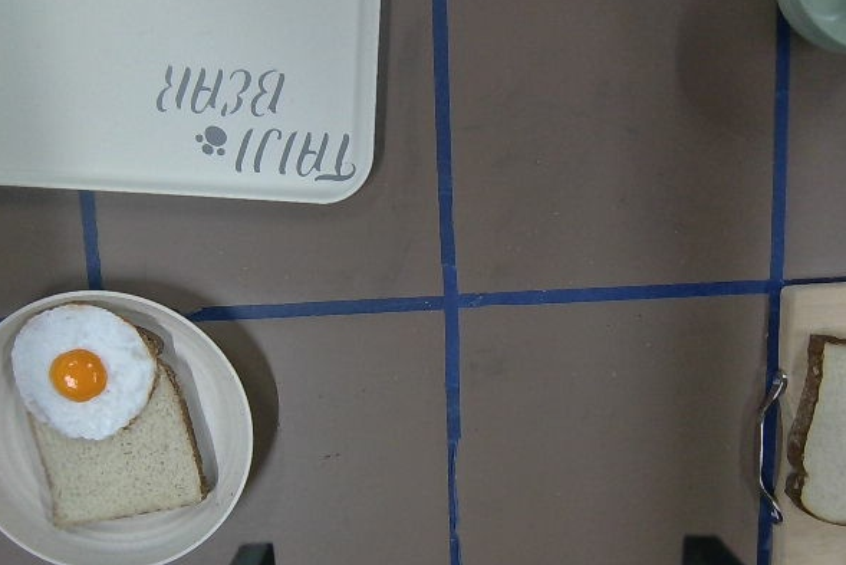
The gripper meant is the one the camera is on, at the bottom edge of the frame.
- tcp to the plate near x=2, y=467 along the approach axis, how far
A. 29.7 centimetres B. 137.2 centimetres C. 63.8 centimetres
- A. 29.7 centimetres
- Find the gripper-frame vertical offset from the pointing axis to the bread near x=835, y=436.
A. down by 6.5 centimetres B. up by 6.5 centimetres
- A. down by 6.5 centimetres
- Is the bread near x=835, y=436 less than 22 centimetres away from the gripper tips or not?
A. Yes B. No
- B. No
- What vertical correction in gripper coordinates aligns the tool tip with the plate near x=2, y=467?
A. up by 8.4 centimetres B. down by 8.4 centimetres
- B. down by 8.4 centimetres
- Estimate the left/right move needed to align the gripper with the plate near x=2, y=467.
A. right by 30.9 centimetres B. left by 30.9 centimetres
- B. left by 30.9 centimetres
